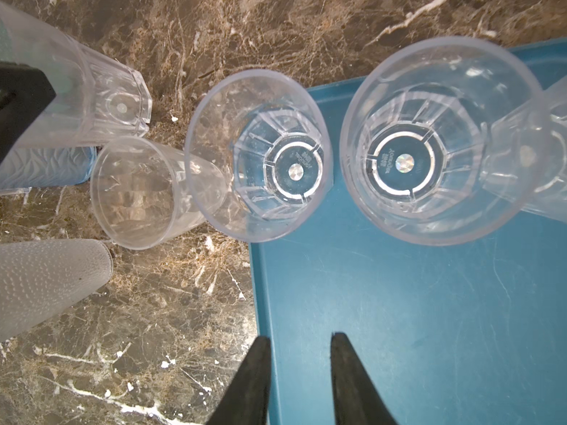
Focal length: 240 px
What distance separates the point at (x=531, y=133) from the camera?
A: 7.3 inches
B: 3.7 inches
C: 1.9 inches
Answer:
B
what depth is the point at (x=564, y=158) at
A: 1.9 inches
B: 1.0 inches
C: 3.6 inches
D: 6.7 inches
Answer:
C
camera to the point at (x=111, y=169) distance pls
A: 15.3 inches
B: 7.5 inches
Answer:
B
